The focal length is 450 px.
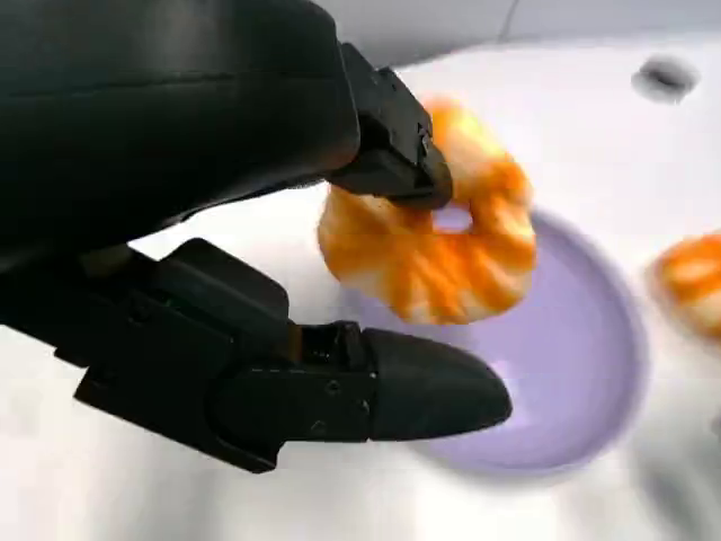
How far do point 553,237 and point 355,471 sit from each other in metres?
0.215

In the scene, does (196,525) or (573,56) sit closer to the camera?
(196,525)

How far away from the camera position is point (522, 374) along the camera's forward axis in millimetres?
289

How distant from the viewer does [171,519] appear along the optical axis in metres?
0.245

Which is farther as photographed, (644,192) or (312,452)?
(644,192)

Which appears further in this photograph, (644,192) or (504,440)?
(644,192)

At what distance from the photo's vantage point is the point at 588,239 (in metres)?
0.326

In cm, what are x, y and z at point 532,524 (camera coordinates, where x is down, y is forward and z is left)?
(14.5, 25.1, -9.5)

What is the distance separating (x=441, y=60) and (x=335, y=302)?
0.287m

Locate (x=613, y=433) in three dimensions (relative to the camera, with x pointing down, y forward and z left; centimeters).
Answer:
(9.6, 26.0, -14.6)

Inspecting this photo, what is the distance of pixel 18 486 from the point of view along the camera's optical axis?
0.821 feet

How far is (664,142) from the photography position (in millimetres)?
408

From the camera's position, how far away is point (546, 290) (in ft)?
1.031

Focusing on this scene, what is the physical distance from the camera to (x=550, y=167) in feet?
1.263

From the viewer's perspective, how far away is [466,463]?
0.264 meters

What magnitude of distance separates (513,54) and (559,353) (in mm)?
326

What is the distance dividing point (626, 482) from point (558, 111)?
1.063 feet

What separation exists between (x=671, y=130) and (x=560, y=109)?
0.107 metres

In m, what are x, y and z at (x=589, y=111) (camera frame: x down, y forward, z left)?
(-0.156, 0.424, -0.215)

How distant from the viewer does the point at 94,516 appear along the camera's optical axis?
9.62 inches

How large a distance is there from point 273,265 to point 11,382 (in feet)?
0.592
